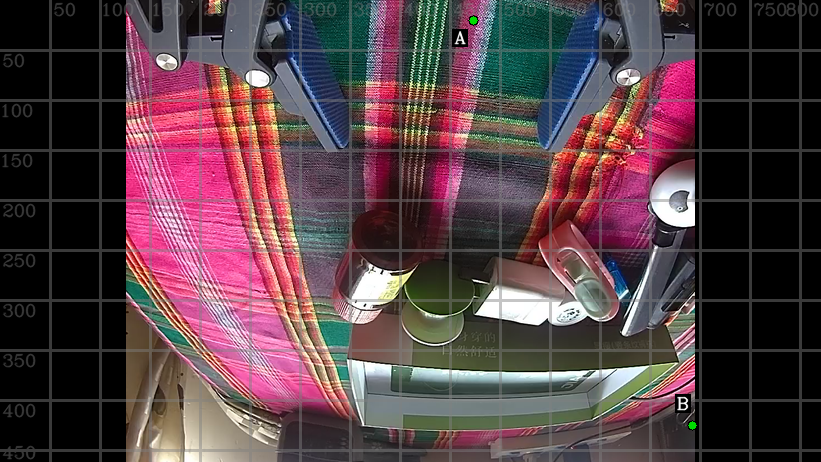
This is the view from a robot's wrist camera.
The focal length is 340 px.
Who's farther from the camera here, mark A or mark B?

Mark B.

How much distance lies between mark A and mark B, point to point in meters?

0.773m.

